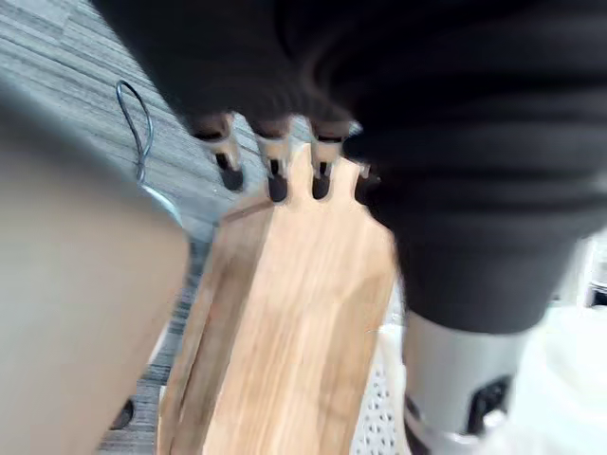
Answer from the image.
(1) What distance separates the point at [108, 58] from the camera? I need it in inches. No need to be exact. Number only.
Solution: 21
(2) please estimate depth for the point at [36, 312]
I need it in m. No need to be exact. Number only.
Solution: 0.06
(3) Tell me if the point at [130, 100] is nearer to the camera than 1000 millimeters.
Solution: yep
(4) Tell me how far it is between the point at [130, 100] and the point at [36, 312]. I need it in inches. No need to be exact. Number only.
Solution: 24
